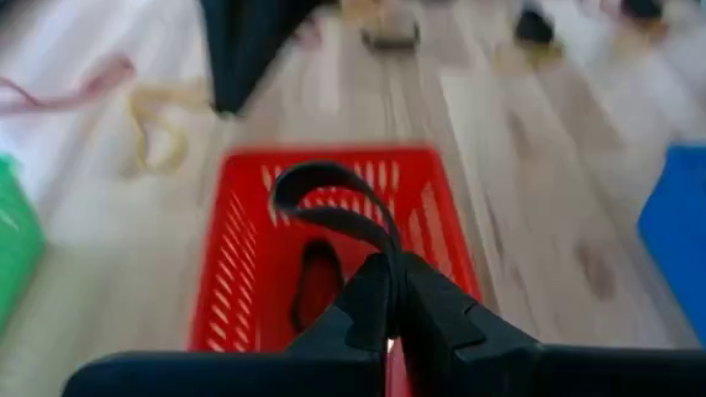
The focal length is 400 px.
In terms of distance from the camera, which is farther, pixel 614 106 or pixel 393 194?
pixel 614 106

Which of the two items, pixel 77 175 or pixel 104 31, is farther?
pixel 104 31

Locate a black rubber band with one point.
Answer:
(328, 205)

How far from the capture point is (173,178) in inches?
10.60

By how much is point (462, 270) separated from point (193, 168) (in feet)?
0.640

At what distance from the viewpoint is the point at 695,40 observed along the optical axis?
405 millimetres

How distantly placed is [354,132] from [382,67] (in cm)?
9.0

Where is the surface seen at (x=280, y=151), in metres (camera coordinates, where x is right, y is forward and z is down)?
(-0.038, 0.212, -0.025)

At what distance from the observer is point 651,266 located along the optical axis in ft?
0.782

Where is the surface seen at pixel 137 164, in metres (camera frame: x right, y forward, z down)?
(-0.148, 0.276, -0.023)

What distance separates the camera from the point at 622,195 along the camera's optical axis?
0.895 feet

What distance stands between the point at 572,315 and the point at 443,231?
0.309 ft

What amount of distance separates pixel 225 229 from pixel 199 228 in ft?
0.227

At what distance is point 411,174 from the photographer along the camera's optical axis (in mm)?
225

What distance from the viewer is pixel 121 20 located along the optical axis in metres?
0.389

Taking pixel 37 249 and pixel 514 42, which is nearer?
pixel 37 249

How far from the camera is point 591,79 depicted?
35.7 cm

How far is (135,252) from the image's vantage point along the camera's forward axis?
0.234 meters
